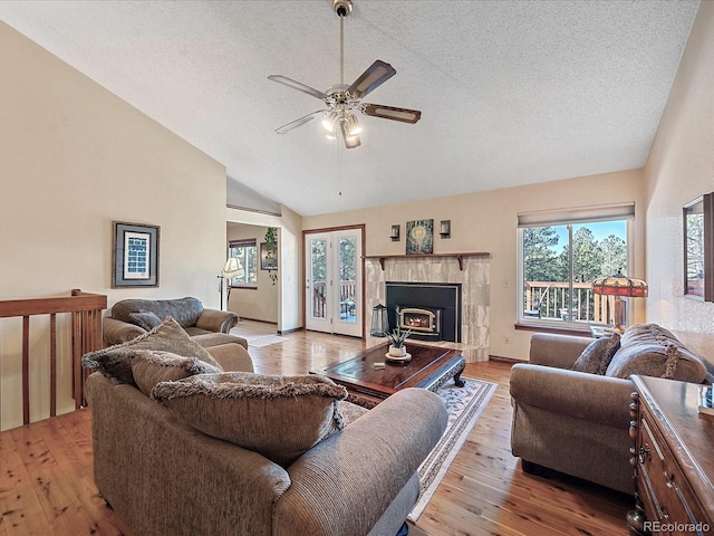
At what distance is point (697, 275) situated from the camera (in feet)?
5.66

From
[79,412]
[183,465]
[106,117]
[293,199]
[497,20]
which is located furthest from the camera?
[293,199]

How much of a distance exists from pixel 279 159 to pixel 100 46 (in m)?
2.06

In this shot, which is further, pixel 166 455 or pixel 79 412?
pixel 79 412

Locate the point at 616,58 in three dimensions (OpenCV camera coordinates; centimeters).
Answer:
(184, -149, 228)

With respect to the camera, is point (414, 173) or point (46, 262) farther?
point (414, 173)

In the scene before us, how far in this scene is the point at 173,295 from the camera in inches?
166

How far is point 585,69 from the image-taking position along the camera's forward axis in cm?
240

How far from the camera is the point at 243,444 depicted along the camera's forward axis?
93cm

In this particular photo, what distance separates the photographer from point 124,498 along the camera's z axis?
1.35m

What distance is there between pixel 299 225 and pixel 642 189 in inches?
205

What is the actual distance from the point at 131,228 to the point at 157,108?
146 centimetres

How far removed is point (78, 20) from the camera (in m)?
2.85

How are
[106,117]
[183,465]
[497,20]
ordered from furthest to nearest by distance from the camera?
[106,117]
[497,20]
[183,465]

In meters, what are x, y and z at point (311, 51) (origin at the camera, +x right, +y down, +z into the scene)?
(-0.38, -1.81, 2.68)

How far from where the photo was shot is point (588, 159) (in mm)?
3486

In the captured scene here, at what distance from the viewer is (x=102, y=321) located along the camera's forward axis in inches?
128

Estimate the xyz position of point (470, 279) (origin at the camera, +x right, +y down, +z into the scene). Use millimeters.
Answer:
(1593, 165, 4504)

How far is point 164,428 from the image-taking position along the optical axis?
1.09m

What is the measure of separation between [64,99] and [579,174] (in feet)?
18.6

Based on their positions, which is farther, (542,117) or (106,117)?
(106,117)

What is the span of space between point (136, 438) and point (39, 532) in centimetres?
96

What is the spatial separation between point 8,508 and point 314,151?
13.0 ft
